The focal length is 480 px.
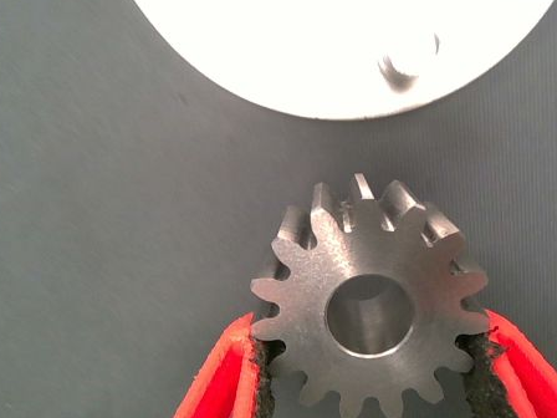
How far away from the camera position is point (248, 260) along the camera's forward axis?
6.33 inches

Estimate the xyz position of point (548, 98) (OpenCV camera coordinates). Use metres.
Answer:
(0.080, -0.033, 0.135)

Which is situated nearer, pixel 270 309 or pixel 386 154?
pixel 270 309

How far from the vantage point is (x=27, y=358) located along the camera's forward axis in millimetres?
179

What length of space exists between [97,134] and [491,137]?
0.401ft

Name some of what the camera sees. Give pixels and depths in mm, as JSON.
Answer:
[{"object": "disc", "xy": [294, 26], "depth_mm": 133}]

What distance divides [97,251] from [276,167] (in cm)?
6.7

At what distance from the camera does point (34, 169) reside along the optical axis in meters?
0.16

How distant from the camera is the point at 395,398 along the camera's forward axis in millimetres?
86

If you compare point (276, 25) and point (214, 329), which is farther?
point (214, 329)

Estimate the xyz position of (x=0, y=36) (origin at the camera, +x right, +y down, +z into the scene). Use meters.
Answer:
(-0.084, -0.052, 0.151)

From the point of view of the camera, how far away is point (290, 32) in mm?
134

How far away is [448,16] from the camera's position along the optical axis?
0.417 feet

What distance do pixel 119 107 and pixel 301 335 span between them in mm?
102

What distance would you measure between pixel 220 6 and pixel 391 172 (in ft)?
0.23

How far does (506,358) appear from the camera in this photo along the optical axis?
0.07 m

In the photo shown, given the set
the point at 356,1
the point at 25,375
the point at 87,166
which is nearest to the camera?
the point at 356,1

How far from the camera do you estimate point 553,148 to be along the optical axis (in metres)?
0.14
